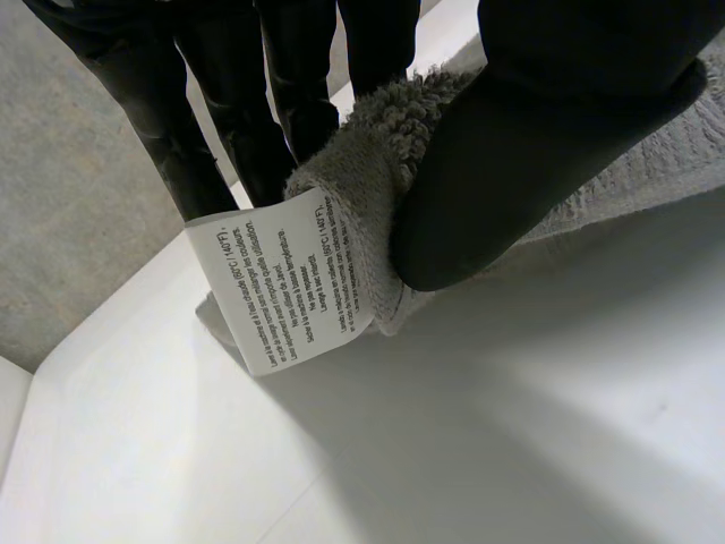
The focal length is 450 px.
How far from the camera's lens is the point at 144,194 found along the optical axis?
2.046 ft

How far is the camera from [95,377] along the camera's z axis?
18.48 inches

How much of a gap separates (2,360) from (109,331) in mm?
165

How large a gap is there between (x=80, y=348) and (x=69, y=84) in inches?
13.00

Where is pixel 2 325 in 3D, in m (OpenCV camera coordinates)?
(-0.478, 0.066, 0.584)

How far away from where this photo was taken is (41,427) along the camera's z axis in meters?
0.447

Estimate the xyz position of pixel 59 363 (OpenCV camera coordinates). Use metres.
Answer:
(-0.385, 0.111, 0.558)

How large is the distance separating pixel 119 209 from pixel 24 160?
117 mm

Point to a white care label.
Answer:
[289, 285]

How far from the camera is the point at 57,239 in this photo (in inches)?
23.12

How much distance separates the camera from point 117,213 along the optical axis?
2.013ft

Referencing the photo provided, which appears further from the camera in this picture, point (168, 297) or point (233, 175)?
point (233, 175)

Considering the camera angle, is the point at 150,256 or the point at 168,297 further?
the point at 150,256

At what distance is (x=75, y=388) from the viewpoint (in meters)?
0.477

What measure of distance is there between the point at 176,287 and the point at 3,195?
9.97 inches

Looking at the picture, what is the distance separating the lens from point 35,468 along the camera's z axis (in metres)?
0.396

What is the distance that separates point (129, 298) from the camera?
583 mm
